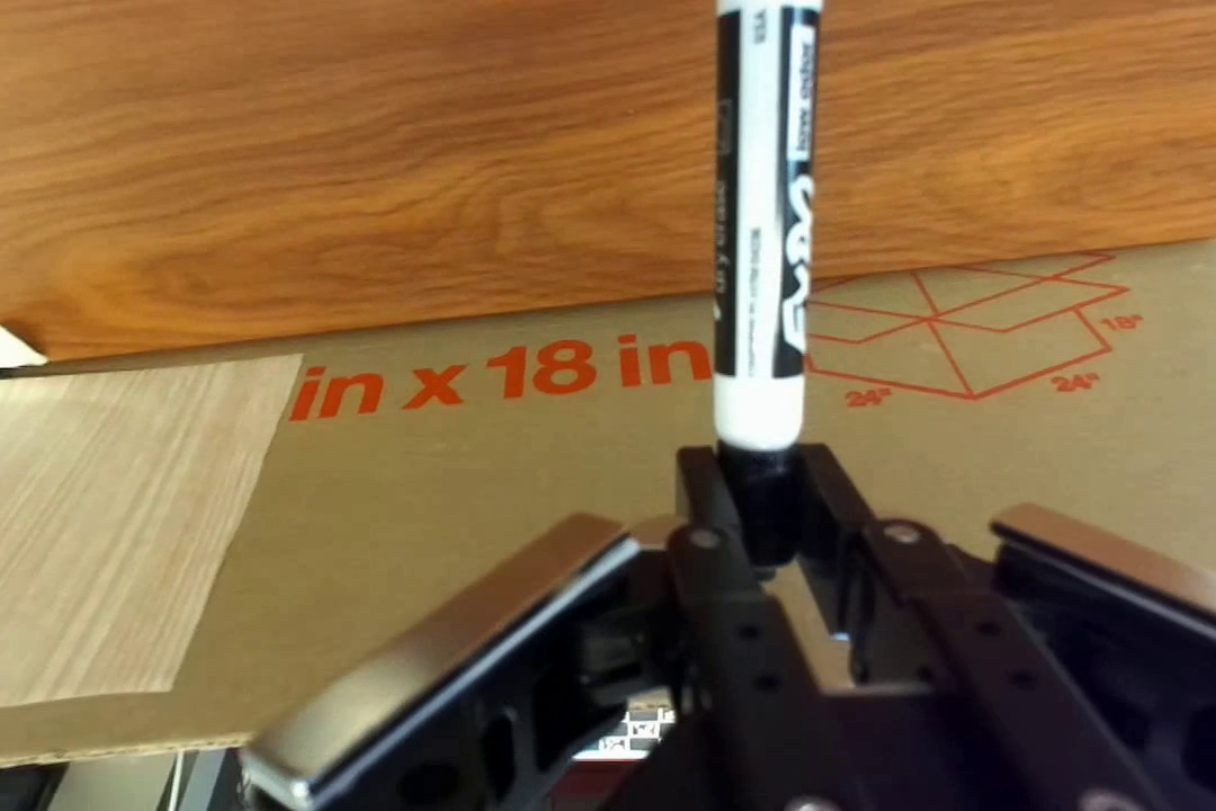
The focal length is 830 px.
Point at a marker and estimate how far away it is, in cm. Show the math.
Location: (759, 181)
Edges: (715, 225), (810, 226)
Size in the image = sqrt((810 - 715)^2 + (226 - 225)^2) = 95 px
Physical size: about 1.7 cm
Distance from the camera = focal length * physical size / size in the image = 830 * 1.7 / 95 = 14.9 cm
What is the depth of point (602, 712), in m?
0.12
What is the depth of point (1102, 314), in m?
0.29
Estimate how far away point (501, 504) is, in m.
0.26
